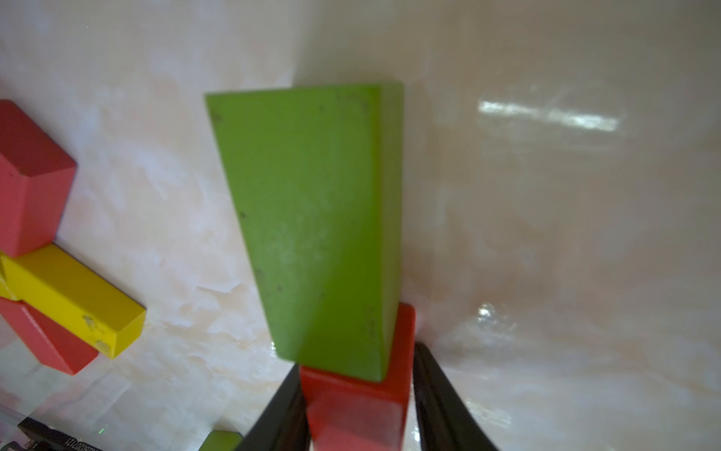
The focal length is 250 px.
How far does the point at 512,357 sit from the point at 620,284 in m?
0.040

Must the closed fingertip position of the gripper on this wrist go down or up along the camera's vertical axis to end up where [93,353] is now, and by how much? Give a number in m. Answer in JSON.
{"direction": "down", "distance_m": 0.033}

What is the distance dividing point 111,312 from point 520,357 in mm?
184

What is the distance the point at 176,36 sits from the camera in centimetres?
7.3

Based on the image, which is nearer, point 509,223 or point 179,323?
point 509,223

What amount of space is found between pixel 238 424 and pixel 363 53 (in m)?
0.219

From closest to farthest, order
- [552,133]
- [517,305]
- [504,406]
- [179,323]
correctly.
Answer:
[552,133] < [517,305] < [504,406] < [179,323]

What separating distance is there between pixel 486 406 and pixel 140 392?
0.241m

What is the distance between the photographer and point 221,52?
0.072 meters

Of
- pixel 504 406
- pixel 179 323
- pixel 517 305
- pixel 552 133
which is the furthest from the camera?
pixel 179 323

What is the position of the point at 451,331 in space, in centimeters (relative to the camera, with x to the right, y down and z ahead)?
(3.3, 3.9, 9.3)

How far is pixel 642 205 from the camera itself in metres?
0.062

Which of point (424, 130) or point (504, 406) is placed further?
point (504, 406)

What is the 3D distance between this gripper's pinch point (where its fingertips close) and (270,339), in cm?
5.3

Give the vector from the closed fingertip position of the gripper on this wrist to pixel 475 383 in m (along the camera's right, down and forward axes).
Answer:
(0.045, 0.011, 0.006)

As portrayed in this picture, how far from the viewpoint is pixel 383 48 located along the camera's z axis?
0.202 feet

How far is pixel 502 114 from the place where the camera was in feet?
0.200

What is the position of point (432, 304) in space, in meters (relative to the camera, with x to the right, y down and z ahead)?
(0.025, 0.029, 0.090)

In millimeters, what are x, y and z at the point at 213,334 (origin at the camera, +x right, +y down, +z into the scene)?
(-79, 57, 133)

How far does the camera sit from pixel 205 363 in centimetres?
14.8

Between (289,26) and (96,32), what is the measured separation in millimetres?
66

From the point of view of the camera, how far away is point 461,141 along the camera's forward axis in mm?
66

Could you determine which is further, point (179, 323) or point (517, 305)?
point (179, 323)

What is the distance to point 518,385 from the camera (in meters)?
0.096

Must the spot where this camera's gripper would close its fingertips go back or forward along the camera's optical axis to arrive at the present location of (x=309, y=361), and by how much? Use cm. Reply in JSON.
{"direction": "back", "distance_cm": 2.8}

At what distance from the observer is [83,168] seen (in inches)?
4.10

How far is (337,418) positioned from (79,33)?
0.447 feet
